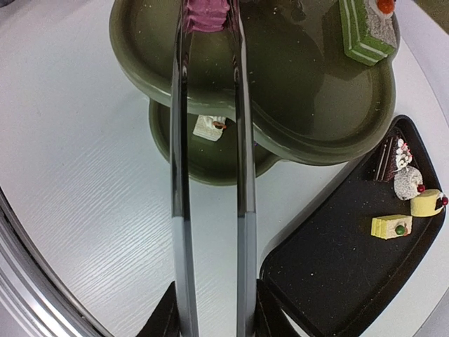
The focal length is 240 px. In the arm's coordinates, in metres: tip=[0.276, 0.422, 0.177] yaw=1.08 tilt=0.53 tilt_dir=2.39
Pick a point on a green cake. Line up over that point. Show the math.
Green cake: at (365, 29)
Where the gripper would land: (194, 223)
Offset right in the image ≈ 0.104 m
Offset up in the image ≈ 0.146 m
Image right, in the arm's axes = (cos(yaw), sin(yaw)) = (cos(1.08), sin(1.08)) = (0.471, 0.882)
Image up, in the arm's axes = (-sin(yaw), cos(yaw)) = (-0.882, 0.471)
Move = offset right * image right + offset up * image up = 0.104 * (0.471, 0.882) + 0.146 * (-0.882, 0.471) = (-0.080, 0.160) m
Target = tip + move = (0.276, 0.422) + (-0.080, 0.160) = (0.196, 0.582) m
Length of the move = sqrt((-0.080)^2 + 0.160^2) = 0.179 m
Lined up before moving (within 0.02 m)? 0.179 >= 0.02, so no
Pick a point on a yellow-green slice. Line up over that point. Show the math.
Yellow-green slice: at (392, 226)
Where the gripper would land: (194, 223)
Offset right in the image ≈ 0.270 m
Offset up in the image ≈ -0.024 m
Image right, in the arm's axes = (cos(yaw), sin(yaw)) = (cos(1.08), sin(1.08)) = (0.471, 0.882)
Image up, in the arm's axes = (-sin(yaw), cos(yaw)) = (-0.882, 0.471)
Move = offset right * image right + offset up * image up = 0.270 * (0.471, 0.882) + (-0.024) * (-0.882, 0.471) = (0.148, 0.227) m
Target = tip + move = (0.276, 0.422) + (0.148, 0.227) = (0.424, 0.649) m
Length of the move = sqrt(0.148^2 + 0.227^2) = 0.271 m
Lined up before moving (within 0.02 m)? 0.271 >= 0.02, so no
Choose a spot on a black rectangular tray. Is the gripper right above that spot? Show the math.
Black rectangular tray: at (337, 267)
Where the gripper would land: (194, 223)
Offset right in the image ≈ 0.196 m
Offset up in the image ≈ -0.080 m
Image right, in the arm's axes = (cos(yaw), sin(yaw)) = (cos(1.08), sin(1.08)) = (0.471, 0.882)
Image up, in the arm's axes = (-sin(yaw), cos(yaw)) = (-0.882, 0.471)
Move = offset right * image right + offset up * image up = 0.196 * (0.471, 0.882) + (-0.080) * (-0.882, 0.471) = (0.163, 0.135) m
Target = tip + move = (0.276, 0.422) + (0.163, 0.135) = (0.439, 0.557) m
Length of the move = sqrt(0.163^2 + 0.135^2) = 0.212 m
Lined up (within 0.02 m)? 0.212 >= 0.02, so no
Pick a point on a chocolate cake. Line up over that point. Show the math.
Chocolate cake: at (384, 161)
Where the gripper would land: (194, 223)
Offset right in the image ≈ 0.270 m
Offset up in the image ≈ 0.068 m
Image right, in the arm's axes = (cos(yaw), sin(yaw)) = (cos(1.08), sin(1.08)) = (0.471, 0.882)
Image up, in the arm's axes = (-sin(yaw), cos(yaw)) = (-0.882, 0.471)
Move = offset right * image right + offset up * image up = 0.270 * (0.471, 0.882) + 0.068 * (-0.882, 0.471) = (0.067, 0.270) m
Target = tip + move = (0.276, 0.422) + (0.067, 0.270) = (0.343, 0.692) m
Length of the move = sqrt(0.067^2 + 0.270^2) = 0.278 m
Lined up before moving (within 0.02 m)? 0.278 >= 0.02, so no
